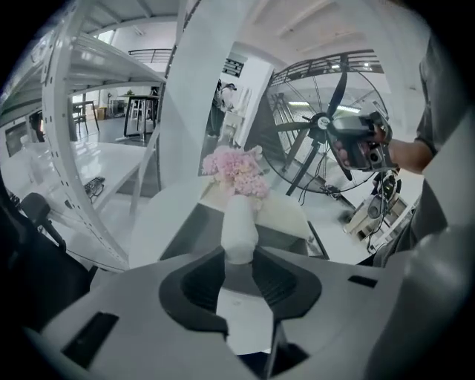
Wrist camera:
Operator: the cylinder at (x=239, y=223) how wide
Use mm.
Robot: approximately 35 mm
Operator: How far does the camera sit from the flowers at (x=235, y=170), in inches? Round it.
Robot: approximately 8 in
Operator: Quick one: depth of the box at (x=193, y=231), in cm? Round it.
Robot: approximately 21 cm
